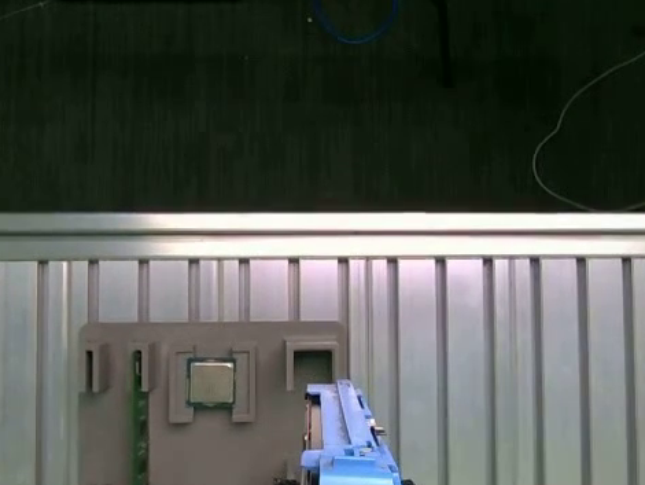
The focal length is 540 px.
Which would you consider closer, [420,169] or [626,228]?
[626,228]

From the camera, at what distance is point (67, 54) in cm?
127.2

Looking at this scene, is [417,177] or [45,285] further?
[417,177]

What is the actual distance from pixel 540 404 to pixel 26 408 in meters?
0.41

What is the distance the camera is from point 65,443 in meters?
0.41

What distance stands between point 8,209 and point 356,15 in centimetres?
92.8

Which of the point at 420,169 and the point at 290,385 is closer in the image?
the point at 290,385

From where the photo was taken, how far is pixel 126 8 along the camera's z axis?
4.225 ft

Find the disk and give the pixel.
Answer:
(343,434)

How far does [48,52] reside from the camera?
4.165 feet

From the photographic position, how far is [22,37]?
1269mm

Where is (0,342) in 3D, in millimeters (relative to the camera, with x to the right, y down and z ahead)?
(-251, 78, 414)

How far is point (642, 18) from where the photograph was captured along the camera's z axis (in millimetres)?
1364

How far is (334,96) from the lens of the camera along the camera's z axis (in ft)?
4.24

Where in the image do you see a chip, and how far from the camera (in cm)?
[207, 381], 40.1 cm

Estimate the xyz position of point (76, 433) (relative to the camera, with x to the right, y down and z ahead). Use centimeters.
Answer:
(-19.2, 14.8, 41.1)

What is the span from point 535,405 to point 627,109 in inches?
45.62

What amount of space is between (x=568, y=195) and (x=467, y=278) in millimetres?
989

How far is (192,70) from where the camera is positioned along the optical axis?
4.208ft
